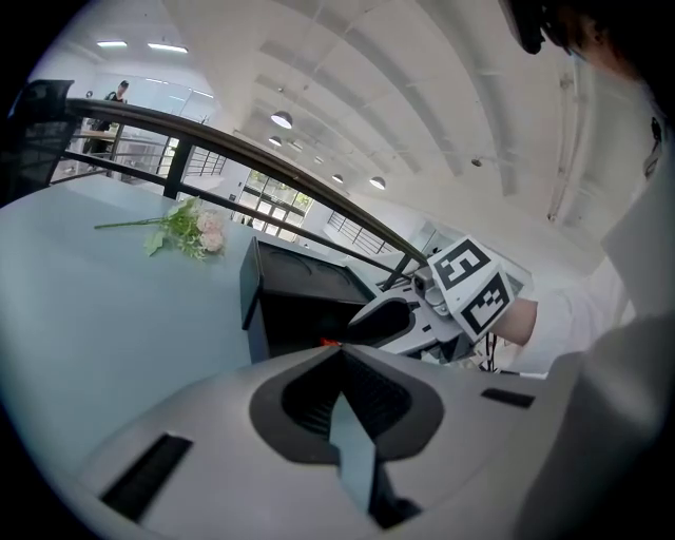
<question>the depth at the point at 426,131? Roughly is fine.</question>
<answer>267 cm</answer>
<question>For this image, determine the depth of the point at 371,244. Roughly is fine.</question>
<answer>564 cm</answer>
<question>Range to the point at 252,275? Roughly is fine.</question>
<answer>20 cm</answer>
<question>Compute the depth of the point at 397,291 in camera coordinates. Roughly is fine.</question>
<answer>23 cm</answer>
<question>From this vantage point, how far off is the point at 340,154? Roughly is fine.</question>
<answer>520 cm</answer>
<question>Next, the distance between the point at 252,275 and the point at 340,154. Roughly is fine.</question>
<answer>660 cm</answer>
